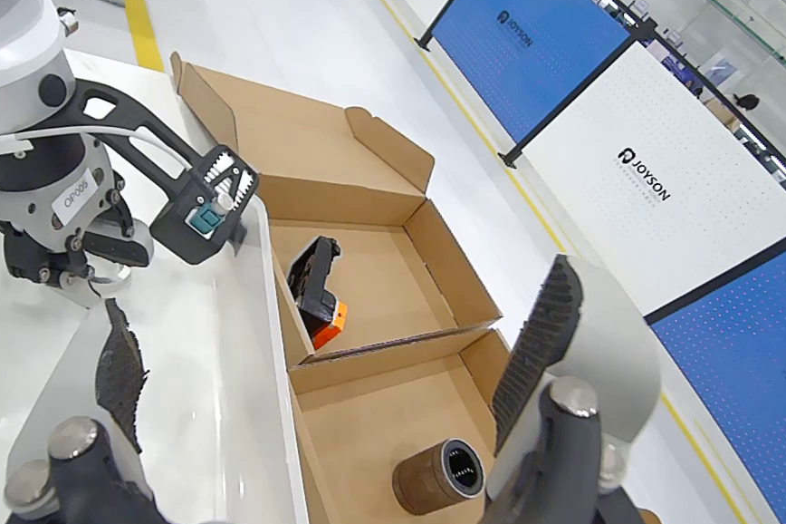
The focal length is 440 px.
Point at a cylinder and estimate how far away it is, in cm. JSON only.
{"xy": [445, 475], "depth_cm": 36.0}
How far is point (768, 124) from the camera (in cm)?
279.4
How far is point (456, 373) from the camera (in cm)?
55.0
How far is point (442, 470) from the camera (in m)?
0.364
